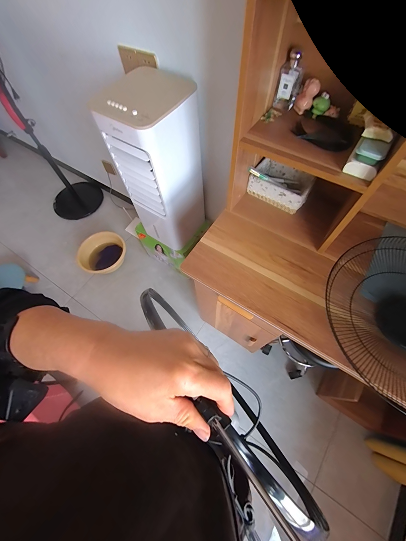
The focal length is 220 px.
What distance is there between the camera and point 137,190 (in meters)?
0.954

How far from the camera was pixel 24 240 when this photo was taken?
1693 millimetres

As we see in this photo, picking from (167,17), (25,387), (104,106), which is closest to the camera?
(25,387)

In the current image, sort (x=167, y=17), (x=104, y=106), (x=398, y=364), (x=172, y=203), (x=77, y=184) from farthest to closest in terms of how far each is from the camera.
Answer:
(x=77, y=184)
(x=167, y=17)
(x=172, y=203)
(x=104, y=106)
(x=398, y=364)

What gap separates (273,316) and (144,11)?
1.745 meters

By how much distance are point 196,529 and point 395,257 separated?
72.8 centimetres

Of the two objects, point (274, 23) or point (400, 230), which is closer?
point (274, 23)

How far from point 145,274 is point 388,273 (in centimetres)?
121.6

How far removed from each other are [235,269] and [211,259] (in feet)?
0.258

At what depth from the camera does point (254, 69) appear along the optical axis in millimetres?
443

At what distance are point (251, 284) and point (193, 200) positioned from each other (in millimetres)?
622

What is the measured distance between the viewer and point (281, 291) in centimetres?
62.3

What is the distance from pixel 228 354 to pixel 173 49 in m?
1.887

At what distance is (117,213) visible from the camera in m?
1.684

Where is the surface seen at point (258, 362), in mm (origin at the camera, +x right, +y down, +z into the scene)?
(296, 491, 1200)

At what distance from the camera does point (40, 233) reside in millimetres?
1703

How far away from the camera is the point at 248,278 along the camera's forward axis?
65.4cm

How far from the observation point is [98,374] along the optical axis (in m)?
0.169

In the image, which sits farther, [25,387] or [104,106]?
[104,106]

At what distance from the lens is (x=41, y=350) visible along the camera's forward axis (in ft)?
0.597

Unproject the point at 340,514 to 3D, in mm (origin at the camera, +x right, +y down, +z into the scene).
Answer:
(572, 1017, 939)

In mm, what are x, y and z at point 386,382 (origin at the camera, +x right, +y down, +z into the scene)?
(412, 250, 504)
